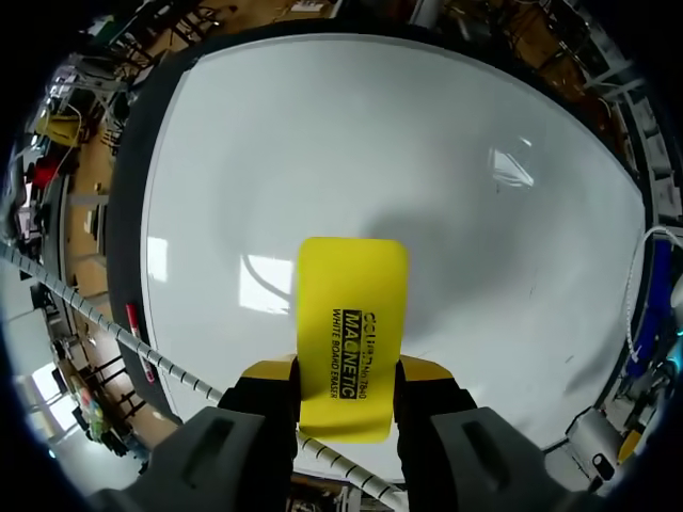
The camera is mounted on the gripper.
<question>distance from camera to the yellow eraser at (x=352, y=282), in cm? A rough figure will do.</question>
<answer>9 cm.</answer>
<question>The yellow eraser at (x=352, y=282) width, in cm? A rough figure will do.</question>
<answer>4 cm.</answer>
